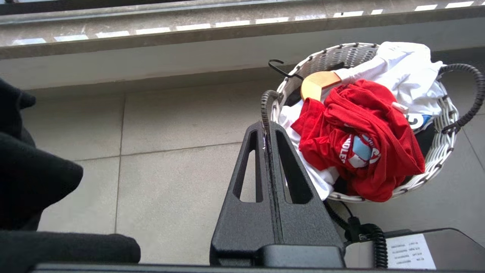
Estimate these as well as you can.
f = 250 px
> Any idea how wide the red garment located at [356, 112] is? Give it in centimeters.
About 16.8 centimeters across.
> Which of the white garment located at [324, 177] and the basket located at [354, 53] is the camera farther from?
The basket is deeper.
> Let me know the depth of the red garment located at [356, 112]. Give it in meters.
Its depth is about 0.408 meters.
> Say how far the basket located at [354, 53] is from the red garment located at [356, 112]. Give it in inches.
That's roughly 9.6 inches.
